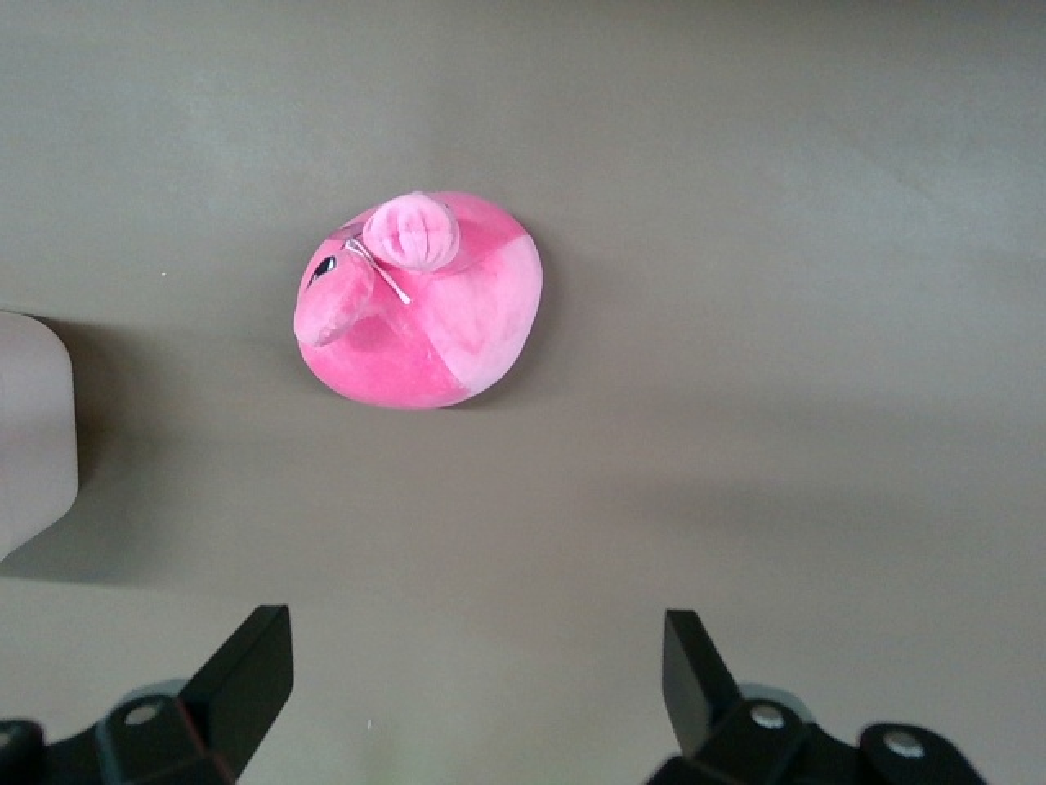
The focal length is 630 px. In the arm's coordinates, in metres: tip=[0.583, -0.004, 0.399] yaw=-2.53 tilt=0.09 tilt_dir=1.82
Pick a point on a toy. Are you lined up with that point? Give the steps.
Toy: pixel (419, 295)
Where the gripper would land: (524, 373)
Error right in the picture ≈ -0.061 m
Error up in the picture ≈ 0.075 m
Picture right, in the arm's axes = (cos(yaw), sin(yaw)) = (cos(-2.53), sin(-2.53)) = (-0.819, -0.574)
Picture up, in the arm's axes = (-sin(yaw), cos(yaw)) = (0.574, -0.819)
Move = error right * picture right + error up * picture up = -0.061 * (-0.819, -0.574) + 0.075 * (0.574, -0.819) = (0.093, -0.026) m
Target = tip + move = (0.583, -0.004) + (0.093, -0.026) = (0.676, -0.030) m
Distance to move = sqrt(0.093^2 + (-0.026)^2) = 0.097 m
Lined up (within 0.02 m)? 0.097 >= 0.02, so no
